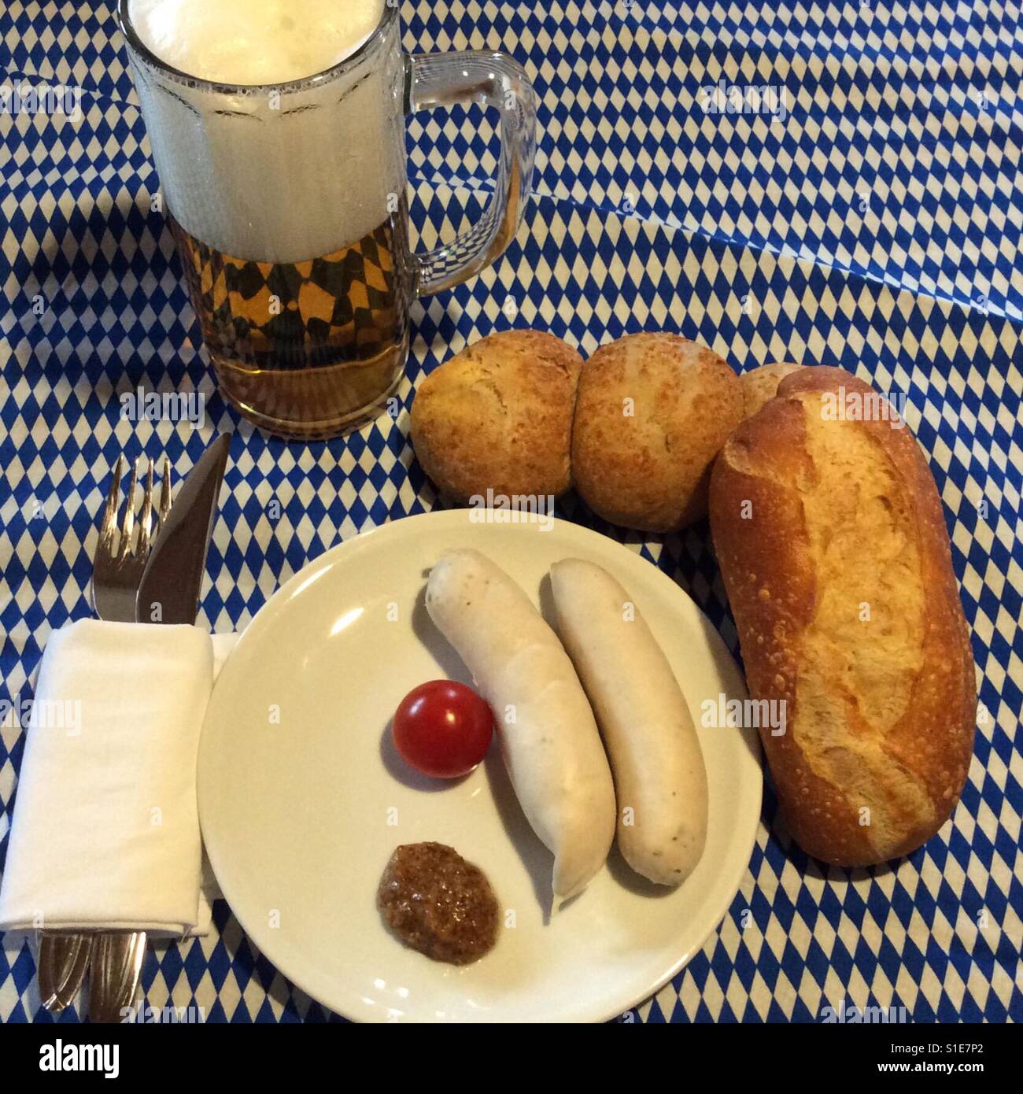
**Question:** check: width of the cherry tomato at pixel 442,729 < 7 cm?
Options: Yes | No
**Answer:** Yes

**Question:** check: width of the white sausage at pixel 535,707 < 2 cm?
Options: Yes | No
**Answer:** No

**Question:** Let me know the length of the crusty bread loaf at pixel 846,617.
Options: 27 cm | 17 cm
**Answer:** 17 cm

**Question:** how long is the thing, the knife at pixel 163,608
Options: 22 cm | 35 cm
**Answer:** 22 cm

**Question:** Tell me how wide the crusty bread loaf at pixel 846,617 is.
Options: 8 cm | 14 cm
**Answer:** 8 cm

